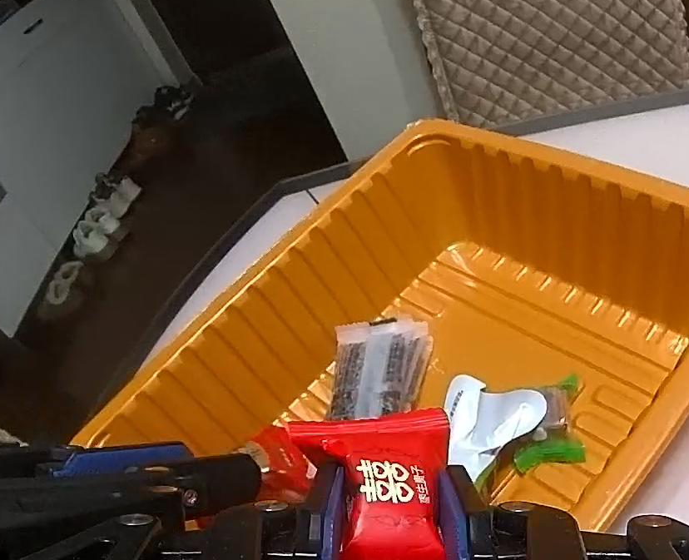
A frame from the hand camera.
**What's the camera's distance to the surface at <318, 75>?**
Estimated at 51.8 inches.

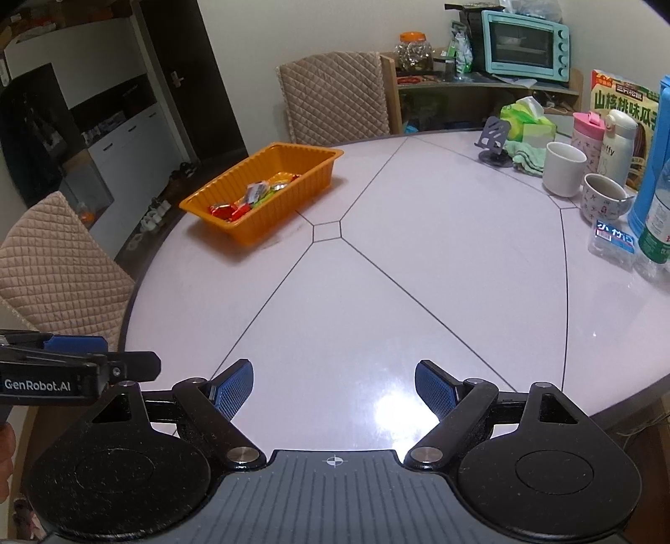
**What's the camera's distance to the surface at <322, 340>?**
Estimated at 14.3 inches.

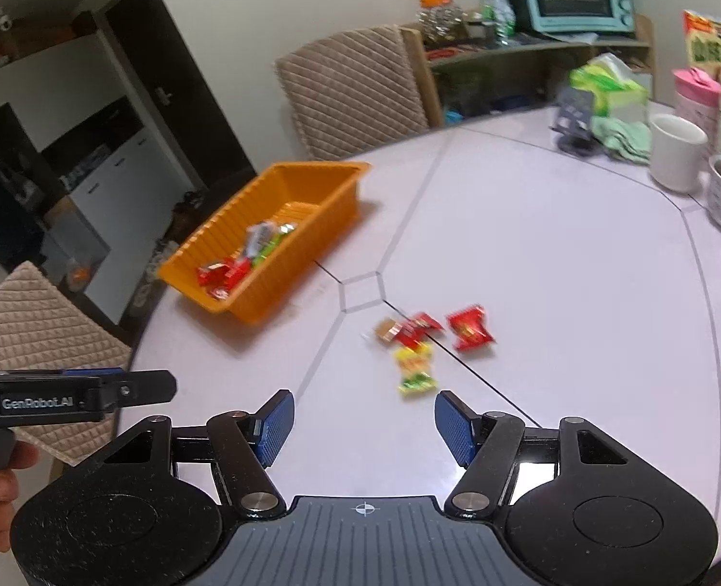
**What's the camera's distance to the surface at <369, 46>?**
Estimated at 38.2 inches.

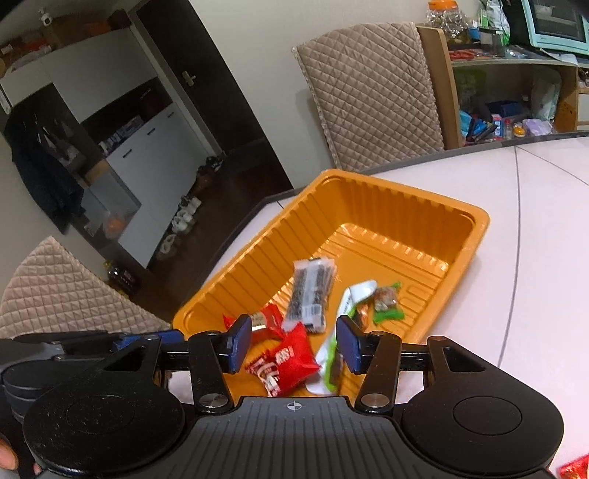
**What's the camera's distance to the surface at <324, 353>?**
Estimated at 9.2 inches.

